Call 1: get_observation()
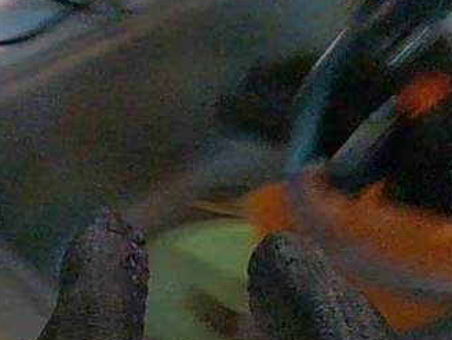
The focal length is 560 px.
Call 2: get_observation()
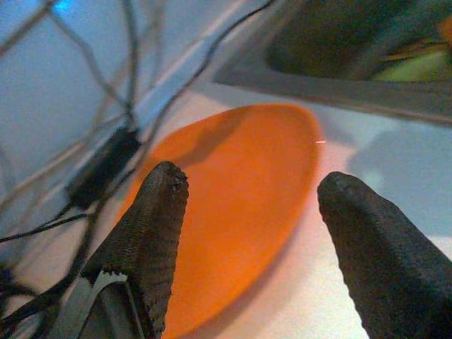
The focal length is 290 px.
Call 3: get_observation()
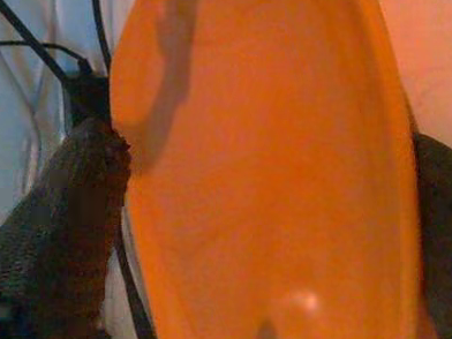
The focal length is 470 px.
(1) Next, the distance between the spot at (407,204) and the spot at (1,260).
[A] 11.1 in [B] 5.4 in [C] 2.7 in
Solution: C
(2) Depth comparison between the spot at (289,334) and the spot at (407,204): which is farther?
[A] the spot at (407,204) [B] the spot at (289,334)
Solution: B
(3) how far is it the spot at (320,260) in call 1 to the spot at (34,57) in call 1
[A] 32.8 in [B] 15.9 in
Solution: B
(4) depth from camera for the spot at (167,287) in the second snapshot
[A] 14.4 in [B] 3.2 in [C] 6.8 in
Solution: B
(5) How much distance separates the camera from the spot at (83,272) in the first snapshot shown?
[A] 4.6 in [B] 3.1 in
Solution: B
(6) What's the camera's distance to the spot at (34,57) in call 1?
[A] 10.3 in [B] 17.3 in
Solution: B
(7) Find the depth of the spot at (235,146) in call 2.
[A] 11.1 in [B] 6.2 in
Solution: A
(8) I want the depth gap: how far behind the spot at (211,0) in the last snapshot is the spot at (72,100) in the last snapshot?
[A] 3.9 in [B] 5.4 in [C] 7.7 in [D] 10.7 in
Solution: C
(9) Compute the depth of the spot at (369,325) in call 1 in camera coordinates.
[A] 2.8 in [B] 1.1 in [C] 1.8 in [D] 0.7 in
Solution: A
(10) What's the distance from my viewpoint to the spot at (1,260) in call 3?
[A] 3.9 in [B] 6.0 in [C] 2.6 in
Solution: C
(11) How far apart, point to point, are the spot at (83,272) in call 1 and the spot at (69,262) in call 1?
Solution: 0.3 in
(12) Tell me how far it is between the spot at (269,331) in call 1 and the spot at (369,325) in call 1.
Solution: 0.8 in
